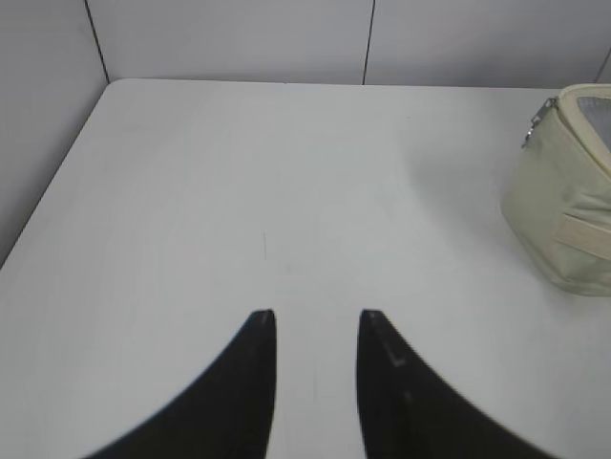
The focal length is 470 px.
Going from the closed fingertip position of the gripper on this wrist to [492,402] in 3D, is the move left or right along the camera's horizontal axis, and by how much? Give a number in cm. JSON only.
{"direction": "right", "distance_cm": 13.7}

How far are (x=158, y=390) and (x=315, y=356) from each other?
12.2 centimetres

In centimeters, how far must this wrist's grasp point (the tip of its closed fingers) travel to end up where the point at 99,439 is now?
28.5

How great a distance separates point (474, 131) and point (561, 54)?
261 mm

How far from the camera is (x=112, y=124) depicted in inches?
23.18

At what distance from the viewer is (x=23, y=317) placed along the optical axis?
0.397 meters

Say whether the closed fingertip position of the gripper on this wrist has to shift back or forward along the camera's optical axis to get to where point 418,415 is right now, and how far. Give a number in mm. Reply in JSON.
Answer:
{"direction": "back", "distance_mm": 47}

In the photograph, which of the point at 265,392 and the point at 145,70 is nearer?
the point at 265,392

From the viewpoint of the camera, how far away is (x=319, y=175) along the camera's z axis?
52.9cm

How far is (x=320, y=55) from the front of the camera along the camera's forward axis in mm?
693

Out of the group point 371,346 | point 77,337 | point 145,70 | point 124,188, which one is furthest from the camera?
point 145,70

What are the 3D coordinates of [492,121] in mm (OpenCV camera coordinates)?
(240, -118, 608)

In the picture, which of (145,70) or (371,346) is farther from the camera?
(145,70)

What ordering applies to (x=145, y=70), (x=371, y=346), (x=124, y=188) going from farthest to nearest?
(x=145, y=70), (x=124, y=188), (x=371, y=346)

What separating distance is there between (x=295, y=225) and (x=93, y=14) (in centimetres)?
42.0

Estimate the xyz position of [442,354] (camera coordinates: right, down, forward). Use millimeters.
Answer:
(110, 113, 380)

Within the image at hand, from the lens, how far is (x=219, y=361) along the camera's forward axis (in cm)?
9.1

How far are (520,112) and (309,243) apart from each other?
0.363 meters

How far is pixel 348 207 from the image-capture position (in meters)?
0.495

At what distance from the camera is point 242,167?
1.755ft

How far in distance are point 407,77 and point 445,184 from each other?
27.0cm

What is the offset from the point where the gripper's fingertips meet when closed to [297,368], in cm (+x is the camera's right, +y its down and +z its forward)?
(-0.9, 8.6, 24.9)

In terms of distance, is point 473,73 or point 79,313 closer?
point 79,313

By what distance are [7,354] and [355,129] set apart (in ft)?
1.407

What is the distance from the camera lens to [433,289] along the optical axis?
424 millimetres

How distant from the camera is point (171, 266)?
1.430 ft

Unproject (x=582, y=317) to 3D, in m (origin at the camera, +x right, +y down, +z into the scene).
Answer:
(0.238, 0.089, 0.408)
